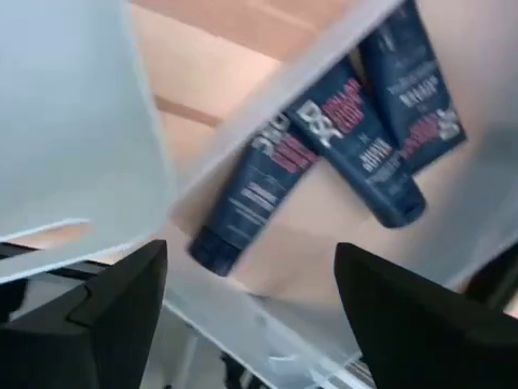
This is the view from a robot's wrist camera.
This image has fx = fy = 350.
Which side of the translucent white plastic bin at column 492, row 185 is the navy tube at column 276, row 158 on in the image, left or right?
left

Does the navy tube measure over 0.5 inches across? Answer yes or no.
yes

